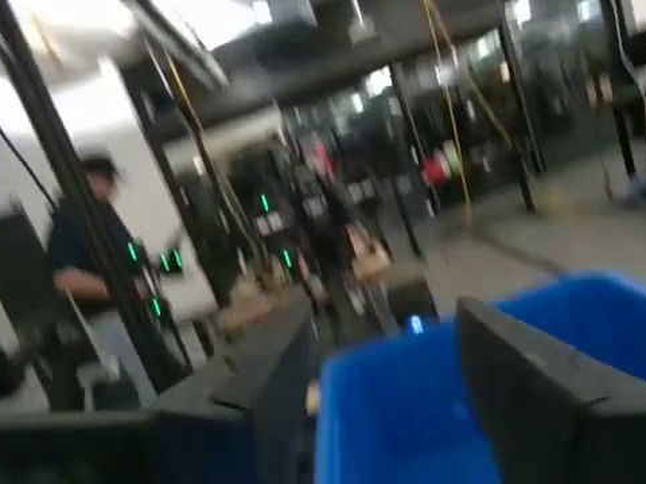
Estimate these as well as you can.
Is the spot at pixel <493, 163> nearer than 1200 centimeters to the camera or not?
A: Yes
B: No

A

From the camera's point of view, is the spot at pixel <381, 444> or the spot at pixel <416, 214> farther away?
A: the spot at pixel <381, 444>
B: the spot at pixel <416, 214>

B

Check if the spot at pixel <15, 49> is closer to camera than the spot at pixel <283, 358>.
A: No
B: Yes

A

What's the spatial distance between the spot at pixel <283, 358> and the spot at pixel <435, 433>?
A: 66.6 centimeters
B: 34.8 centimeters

A

